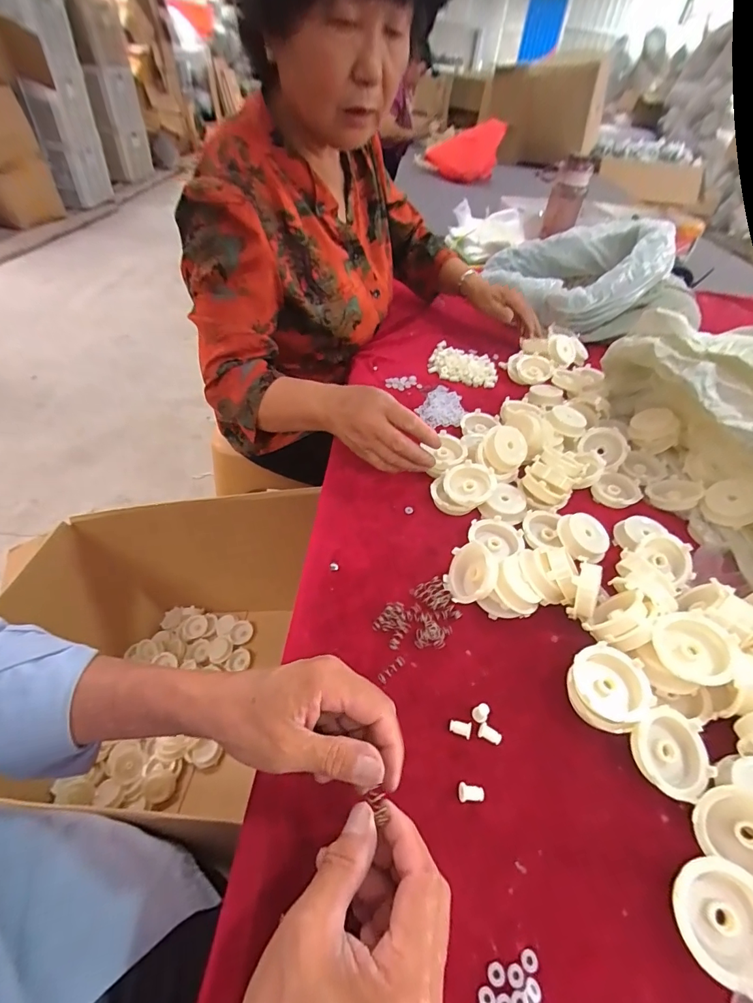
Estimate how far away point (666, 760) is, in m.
0.307
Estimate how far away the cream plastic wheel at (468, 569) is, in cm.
41.5
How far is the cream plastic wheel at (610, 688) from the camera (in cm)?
35.1
